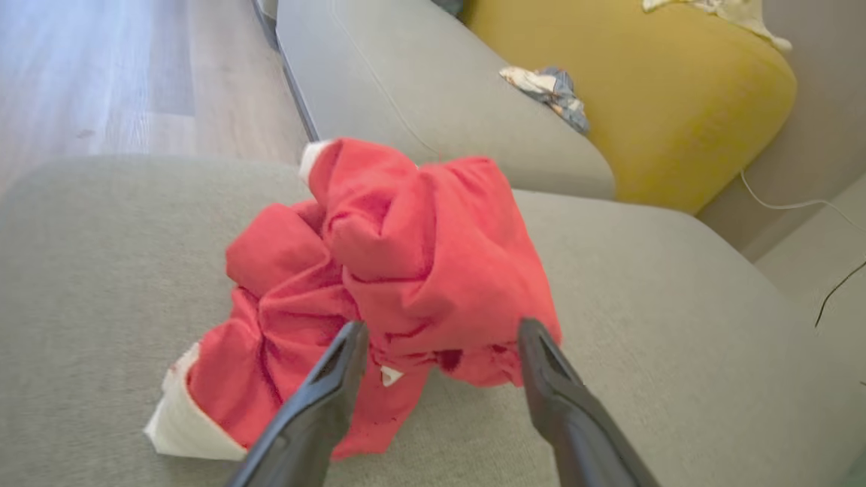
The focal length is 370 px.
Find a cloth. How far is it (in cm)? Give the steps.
Pixel: (544, 85)
Opposite edges: (543, 102), (565, 71)
Size in pixels = √((565 - 543)² + (102 - 71)²) = 38 px
Real size ≈ 9.7 cm
Distance = focal length × real size / size in pixels = 370 × 9.7 / 38 = 94.4 cm
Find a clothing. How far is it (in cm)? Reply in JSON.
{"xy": [744, 19], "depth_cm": 85.4}
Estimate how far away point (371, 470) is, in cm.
21.2
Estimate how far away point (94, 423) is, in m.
0.19
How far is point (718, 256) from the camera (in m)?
0.67
